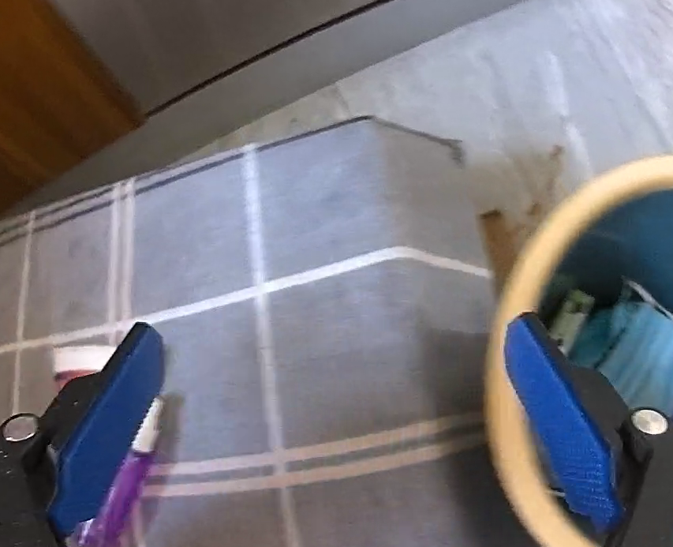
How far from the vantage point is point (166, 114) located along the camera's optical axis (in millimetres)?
610

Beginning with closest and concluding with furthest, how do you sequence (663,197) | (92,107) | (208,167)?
(663,197), (208,167), (92,107)

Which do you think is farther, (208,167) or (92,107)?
(92,107)

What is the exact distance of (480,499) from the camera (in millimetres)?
265

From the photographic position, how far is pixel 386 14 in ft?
1.937

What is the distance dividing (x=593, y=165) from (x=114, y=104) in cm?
61.9

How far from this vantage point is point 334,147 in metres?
0.349

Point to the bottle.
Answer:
(120, 496)

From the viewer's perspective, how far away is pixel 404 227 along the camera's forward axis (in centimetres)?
32.0

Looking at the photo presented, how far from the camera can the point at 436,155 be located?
0.385 meters

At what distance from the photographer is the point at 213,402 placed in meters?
0.309

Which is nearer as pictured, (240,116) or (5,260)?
(5,260)

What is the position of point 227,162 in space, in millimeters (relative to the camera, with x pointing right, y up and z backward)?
(-87, 87, -372)

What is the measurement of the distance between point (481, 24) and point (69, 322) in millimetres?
678

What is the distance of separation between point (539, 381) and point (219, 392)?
0.252m

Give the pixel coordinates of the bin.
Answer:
[502, 385]

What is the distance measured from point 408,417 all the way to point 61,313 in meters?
0.294

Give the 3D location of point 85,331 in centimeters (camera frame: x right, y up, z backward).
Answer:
(-20.1, -5.3, -35.6)

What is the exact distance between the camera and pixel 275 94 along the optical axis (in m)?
0.656
